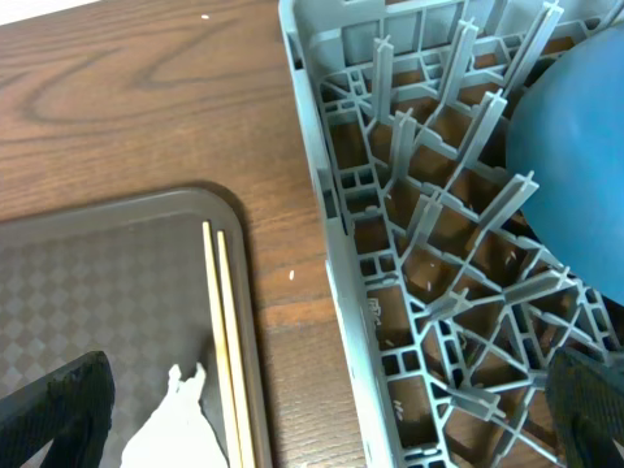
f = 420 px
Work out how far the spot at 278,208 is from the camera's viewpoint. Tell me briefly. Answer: 13.1 inches.
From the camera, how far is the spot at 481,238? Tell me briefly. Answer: Its depth is about 11.3 inches.
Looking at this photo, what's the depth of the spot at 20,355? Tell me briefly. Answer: Roughly 12.6 inches.
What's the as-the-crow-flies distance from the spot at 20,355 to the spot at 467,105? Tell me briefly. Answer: Approximately 15.2 inches.
